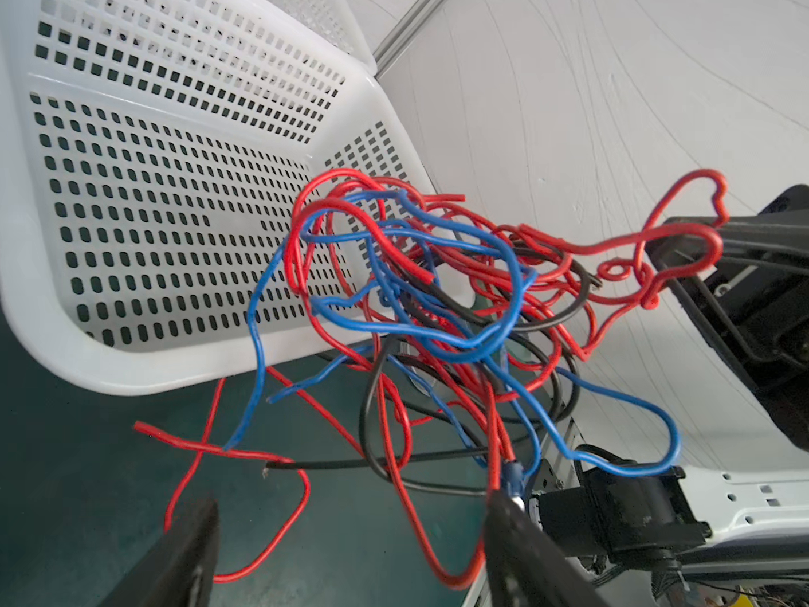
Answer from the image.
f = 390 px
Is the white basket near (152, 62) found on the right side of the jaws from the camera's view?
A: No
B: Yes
A

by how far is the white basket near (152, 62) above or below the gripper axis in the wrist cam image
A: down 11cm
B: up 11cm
B

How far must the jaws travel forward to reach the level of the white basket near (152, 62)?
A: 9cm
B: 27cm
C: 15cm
B

